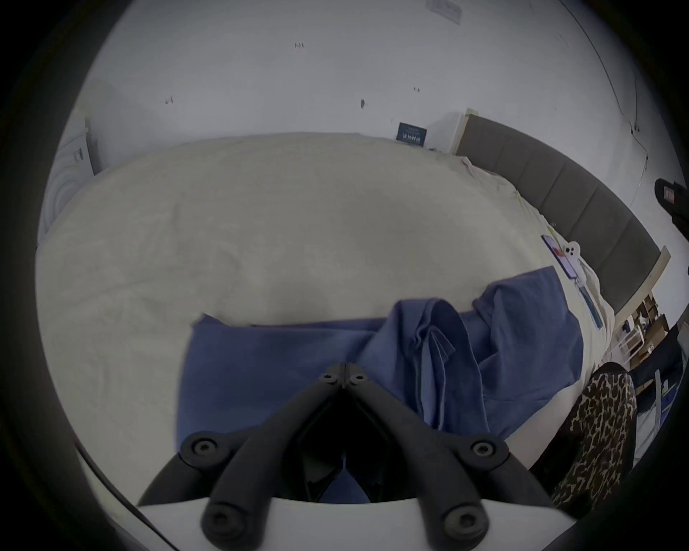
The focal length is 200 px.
Prompt: I want the depth gap: how far behind the spot at pixel (371,271) is the spot at pixel (214,174)?
Response: roughly 0.114 meters

Prompt: Which is more close to camera, the spot at pixel (457,340) or the spot at pixel (359,314)?
Response: the spot at pixel (457,340)

Prompt: Please tell me the depth of the spot at pixel (339,112) as seen from the camera.
Response: roughly 0.783 meters

Prompt: Please tell me the depth of the spot at pixel (524,267) as seen from the camera.
Response: roughly 0.293 meters

Prompt: What's the camera depth reading for the spot at pixel (225,354)?
Response: roughly 0.128 meters

Prompt: Can you measure the spot at pixel (359,314) to the spot at pixel (371,271)?
Response: roughly 0.057 meters

